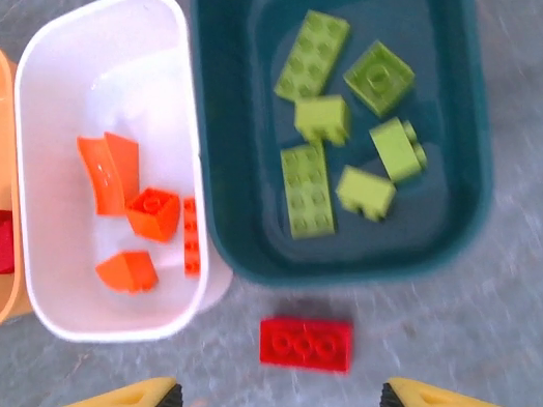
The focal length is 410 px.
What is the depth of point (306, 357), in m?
0.283
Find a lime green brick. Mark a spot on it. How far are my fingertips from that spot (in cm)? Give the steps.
Where the fingertips would meet: pixel (281, 396), depth ≈ 9.3 cm
Lime green brick: pixel (304, 162), depth ≈ 29.1 cm
Ahead = object depth - fingertip depth = 29.1 - 9.3 = 19.8 cm
Right of the fingertips ≈ 1.7 cm
Down from the fingertips ≈ -9.4 cm
Total distance = √(ahead² + right² + down²) = √(19.8² + 1.7² + (-9.4)²) = 22.0 cm
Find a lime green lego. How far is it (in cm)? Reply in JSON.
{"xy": [322, 35], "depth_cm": 28.7}
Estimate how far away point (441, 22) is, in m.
0.260
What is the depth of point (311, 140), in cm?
28.5
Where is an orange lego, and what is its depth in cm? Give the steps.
Location: (111, 156)
Edges: (108, 133), (108, 214)
Size in pixels = 214 - 133 = 81 px
Actual size ≈ 6.9 cm
Distance from the camera = focal length × actual size / size in pixels = 410 × 6.9 / 81 = 34.9 cm
